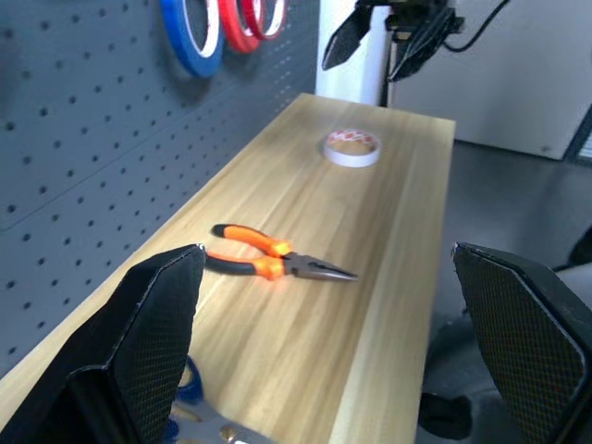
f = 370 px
farthest of the red tape roll at 252,16 and the dark grey pegboard at 92,140:
the red tape roll
the spot at pixel 226,14 distance from lens:
36.1 centimeters
dist the spot at pixel 260,196 to the red tape roll at 252,16:
19.8 centimeters
